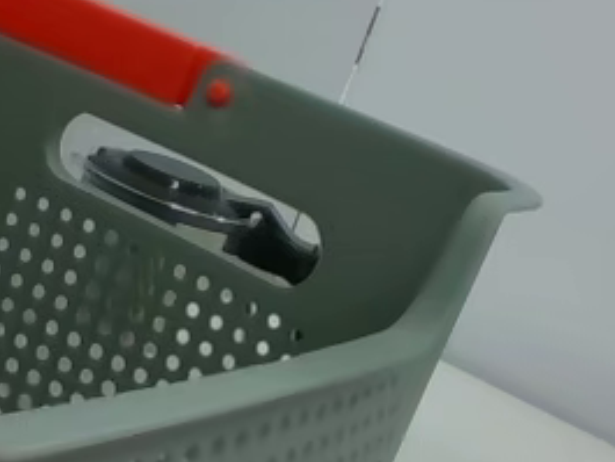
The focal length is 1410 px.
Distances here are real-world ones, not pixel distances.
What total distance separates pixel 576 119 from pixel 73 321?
52.0cm

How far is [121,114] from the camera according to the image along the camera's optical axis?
0.49 m

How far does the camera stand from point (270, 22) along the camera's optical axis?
844 millimetres

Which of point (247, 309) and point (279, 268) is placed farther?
point (279, 268)

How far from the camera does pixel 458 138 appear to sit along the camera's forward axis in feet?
3.20

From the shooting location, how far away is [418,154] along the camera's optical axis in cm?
43.7

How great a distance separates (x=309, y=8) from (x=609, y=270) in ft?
0.85

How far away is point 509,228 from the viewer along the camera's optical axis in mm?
966

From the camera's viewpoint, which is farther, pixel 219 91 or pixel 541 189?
pixel 541 189

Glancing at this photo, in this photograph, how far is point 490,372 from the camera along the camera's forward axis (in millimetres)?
976

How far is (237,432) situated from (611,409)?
69.7 cm

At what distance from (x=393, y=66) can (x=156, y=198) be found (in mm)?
412

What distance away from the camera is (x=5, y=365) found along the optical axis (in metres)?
0.51

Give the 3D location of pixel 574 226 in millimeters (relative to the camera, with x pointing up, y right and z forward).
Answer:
(3, 173, 947)

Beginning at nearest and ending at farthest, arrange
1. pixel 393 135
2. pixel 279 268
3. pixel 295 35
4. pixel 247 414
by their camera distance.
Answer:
pixel 247 414, pixel 393 135, pixel 279 268, pixel 295 35

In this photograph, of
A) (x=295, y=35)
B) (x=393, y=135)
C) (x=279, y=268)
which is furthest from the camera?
(x=295, y=35)

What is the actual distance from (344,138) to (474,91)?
532 millimetres

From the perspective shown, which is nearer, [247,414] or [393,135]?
[247,414]

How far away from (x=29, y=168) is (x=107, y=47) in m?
0.05

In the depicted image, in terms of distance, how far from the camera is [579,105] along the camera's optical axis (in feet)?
3.08

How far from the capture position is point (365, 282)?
1.462 feet

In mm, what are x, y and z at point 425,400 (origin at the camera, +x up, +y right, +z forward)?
(-104, 72, 877)

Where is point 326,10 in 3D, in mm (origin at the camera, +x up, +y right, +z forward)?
(140, 11, 905)
